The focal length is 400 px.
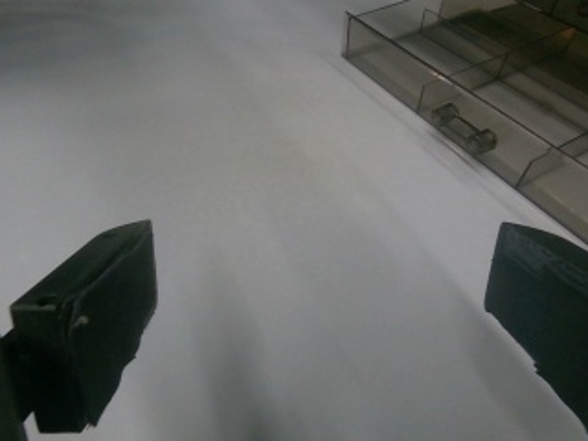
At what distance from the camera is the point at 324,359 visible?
0.143 meters

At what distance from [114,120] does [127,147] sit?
0.095 ft

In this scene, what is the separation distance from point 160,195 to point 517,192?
174 mm

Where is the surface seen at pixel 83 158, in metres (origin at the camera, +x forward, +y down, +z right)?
(0.211, -0.033, -0.113)

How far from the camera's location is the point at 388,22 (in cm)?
27.9

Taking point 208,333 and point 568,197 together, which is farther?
point 568,197

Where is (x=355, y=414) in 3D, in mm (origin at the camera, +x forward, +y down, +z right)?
(132, 64, 20)

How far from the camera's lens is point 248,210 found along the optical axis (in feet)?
0.616

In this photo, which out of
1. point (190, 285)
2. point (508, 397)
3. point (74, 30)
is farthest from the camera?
point (74, 30)

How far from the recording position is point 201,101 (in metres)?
0.244

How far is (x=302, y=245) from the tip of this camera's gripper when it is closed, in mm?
63

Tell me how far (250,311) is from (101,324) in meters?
0.088

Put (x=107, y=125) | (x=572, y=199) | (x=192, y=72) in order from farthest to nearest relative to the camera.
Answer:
(x=192, y=72) > (x=107, y=125) > (x=572, y=199)

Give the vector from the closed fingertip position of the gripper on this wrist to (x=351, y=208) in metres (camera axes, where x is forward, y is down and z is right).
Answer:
(0.077, -0.012, 0.022)

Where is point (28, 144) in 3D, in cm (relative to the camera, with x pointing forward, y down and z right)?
(21.9, -4.3, -15.0)

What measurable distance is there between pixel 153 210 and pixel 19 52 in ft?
0.676

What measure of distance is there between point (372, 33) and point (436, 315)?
0.172 m

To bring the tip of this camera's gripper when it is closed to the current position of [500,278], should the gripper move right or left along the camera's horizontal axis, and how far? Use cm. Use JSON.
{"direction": "right", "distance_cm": 3.6}

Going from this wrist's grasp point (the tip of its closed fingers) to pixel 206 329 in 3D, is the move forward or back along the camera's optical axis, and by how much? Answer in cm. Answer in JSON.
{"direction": "forward", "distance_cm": 3.7}

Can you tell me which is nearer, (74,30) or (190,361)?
(190,361)

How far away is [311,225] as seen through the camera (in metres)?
0.183

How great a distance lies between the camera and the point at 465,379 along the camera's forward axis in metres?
0.139

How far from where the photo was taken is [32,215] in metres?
0.185

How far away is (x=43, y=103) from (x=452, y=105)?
242mm

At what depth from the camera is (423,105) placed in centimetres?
22.8

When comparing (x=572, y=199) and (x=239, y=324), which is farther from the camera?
(x=572, y=199)

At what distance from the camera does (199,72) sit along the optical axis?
0.265 metres
